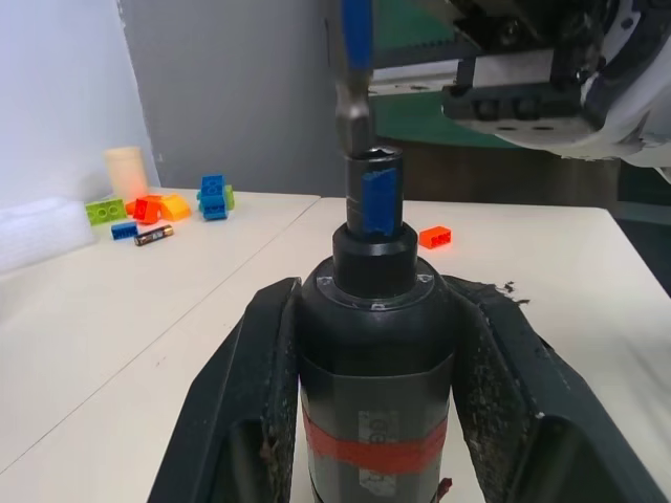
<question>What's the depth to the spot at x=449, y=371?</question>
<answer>8.2 cm.</answer>
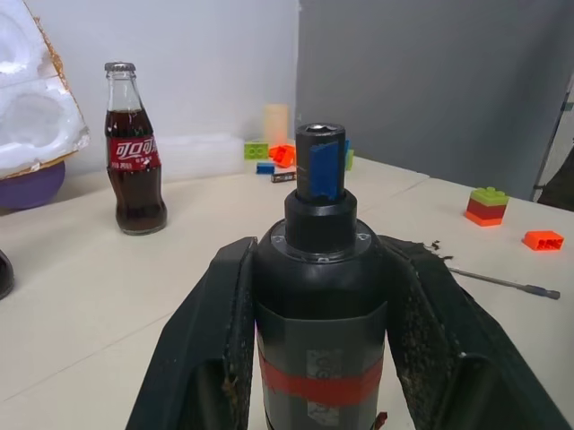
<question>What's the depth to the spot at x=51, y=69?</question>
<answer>46.6 cm.</answer>
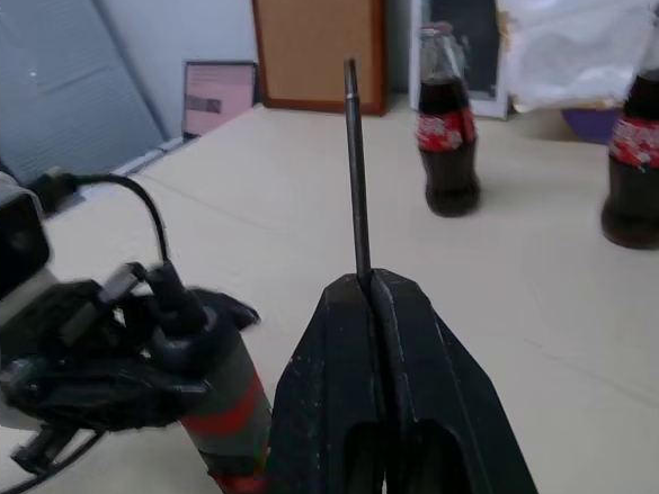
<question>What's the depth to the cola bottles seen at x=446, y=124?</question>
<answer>43.1 cm.</answer>
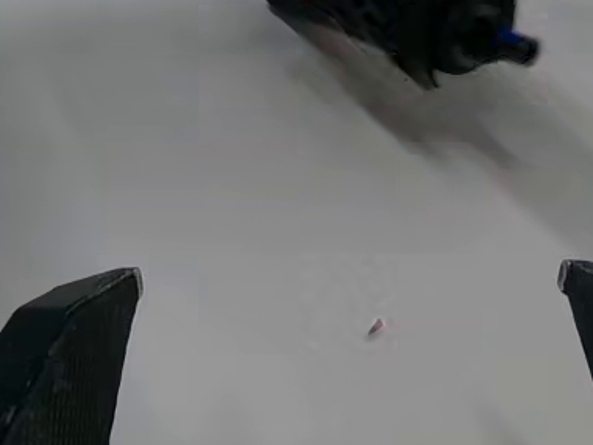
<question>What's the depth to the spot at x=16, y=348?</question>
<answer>7.0 cm.</answer>
